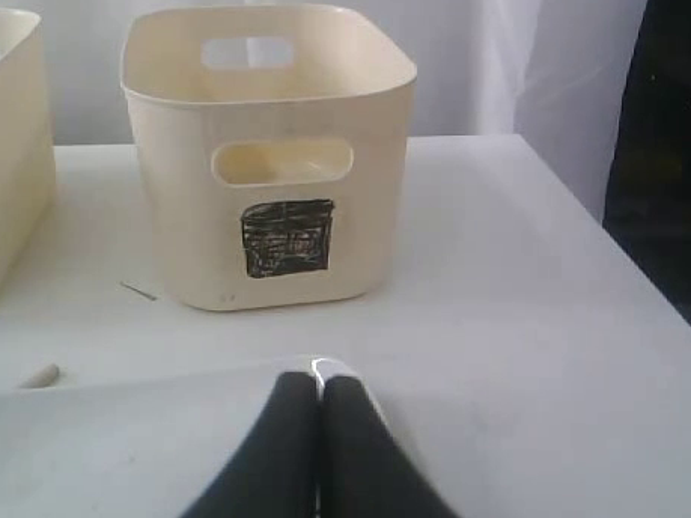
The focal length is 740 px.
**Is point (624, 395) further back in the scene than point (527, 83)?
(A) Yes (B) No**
B

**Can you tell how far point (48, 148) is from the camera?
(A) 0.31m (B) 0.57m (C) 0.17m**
B

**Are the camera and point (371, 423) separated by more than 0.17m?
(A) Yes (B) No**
B

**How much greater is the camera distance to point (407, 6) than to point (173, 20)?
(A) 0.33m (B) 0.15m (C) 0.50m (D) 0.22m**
B

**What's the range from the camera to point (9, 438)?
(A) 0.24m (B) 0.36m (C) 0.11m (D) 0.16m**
B

